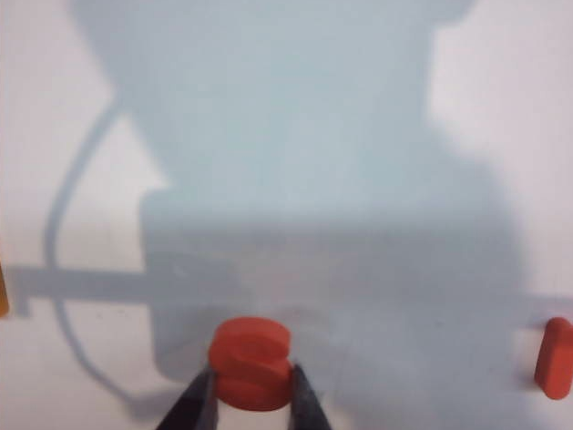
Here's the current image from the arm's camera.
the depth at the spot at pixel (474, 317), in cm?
Roughly 11.8 cm.
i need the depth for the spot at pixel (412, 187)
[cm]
Depth: 10.7 cm.
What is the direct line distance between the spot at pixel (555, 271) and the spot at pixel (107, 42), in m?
About 0.130 m.
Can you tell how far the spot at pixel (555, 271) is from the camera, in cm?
The camera is 11.1 cm from the spot at pixel (555, 271).
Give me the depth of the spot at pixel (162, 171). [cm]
I'd say 11.3 cm.
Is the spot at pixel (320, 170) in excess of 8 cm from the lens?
Yes.
